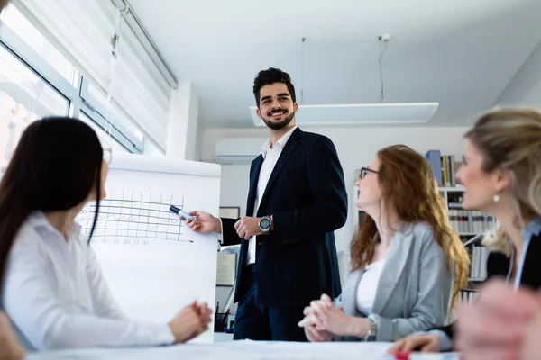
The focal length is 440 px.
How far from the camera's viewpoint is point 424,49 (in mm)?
3385

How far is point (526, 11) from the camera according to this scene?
9.53 ft

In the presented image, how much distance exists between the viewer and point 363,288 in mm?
1252

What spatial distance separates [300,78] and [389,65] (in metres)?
0.75

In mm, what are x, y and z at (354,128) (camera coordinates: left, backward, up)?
(-915, -4789, 563)

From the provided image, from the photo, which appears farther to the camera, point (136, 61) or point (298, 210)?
point (136, 61)

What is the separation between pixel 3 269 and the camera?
0.75m

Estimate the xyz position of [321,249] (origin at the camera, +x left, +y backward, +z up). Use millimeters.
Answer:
(-185, -1603, -254)

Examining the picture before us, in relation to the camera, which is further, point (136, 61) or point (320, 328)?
point (136, 61)

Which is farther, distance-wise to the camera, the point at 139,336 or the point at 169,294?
the point at 169,294

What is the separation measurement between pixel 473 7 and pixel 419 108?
718 millimetres

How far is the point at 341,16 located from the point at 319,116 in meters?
0.73

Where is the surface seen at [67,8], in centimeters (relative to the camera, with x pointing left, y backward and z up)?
(103, -223, 87)

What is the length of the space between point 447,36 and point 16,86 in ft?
9.13

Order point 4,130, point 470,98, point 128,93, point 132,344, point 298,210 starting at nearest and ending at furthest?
point 132,344 < point 298,210 < point 4,130 < point 128,93 < point 470,98

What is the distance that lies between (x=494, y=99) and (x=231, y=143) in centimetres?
265

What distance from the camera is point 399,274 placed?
1.14 m

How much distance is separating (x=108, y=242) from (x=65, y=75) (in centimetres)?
137

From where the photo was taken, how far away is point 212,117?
15.5 ft

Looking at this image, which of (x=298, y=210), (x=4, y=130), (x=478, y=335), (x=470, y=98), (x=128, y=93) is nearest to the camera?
(x=478, y=335)

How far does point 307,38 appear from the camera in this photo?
3225 millimetres

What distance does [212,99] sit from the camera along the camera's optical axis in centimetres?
430

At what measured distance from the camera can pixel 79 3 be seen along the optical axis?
2.34 metres
